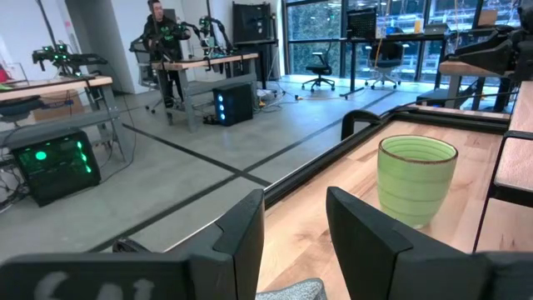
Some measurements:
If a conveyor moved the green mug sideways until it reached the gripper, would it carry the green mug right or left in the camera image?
left

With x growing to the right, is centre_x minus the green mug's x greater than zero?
no

